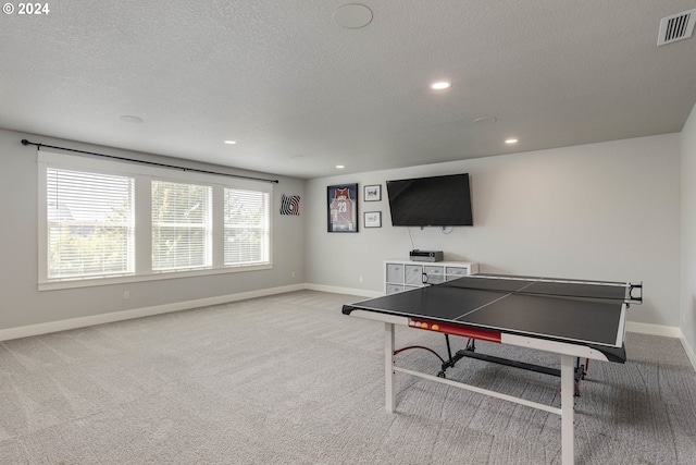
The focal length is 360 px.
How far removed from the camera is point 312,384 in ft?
9.89

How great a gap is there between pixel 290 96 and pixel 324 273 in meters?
5.14

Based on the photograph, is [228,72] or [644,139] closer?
[228,72]

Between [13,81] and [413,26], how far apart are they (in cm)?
314

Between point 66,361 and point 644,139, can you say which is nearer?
point 66,361

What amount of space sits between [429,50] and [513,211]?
381 centimetres

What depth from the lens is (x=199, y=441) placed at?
2193 mm

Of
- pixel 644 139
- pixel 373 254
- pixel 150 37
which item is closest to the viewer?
pixel 150 37

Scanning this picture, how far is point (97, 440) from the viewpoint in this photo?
2.21 m

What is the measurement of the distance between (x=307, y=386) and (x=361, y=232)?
15.0ft

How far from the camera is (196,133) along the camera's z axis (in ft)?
14.5

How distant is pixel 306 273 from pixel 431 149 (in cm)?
427

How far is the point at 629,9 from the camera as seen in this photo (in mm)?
1992

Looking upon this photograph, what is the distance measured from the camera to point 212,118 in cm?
383

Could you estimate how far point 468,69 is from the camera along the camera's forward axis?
8.98 ft

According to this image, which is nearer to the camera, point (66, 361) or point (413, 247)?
point (66, 361)

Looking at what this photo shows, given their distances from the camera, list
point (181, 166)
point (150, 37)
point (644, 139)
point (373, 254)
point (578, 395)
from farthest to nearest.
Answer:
1. point (373, 254)
2. point (181, 166)
3. point (644, 139)
4. point (578, 395)
5. point (150, 37)

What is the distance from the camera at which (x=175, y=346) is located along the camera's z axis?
4.04 m

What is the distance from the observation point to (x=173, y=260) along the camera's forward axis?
5918 mm

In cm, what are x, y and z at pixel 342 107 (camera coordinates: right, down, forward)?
(-6, -121, 353)

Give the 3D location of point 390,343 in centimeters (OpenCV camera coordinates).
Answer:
(30, 78, 256)

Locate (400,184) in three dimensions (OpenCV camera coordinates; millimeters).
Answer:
(945, -857, 6512)

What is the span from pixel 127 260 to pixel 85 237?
636 millimetres
